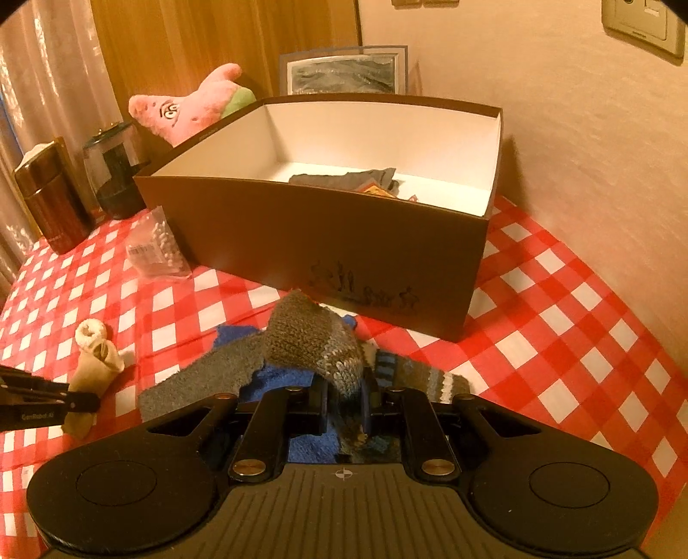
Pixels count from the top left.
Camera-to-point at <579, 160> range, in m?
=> 0.238 m.
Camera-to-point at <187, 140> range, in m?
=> 0.320 m.
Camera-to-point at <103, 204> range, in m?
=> 0.428 m.
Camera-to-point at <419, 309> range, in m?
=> 0.228 m.
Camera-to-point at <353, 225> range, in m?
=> 0.195 m.
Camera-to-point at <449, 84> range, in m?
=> 0.372 m.
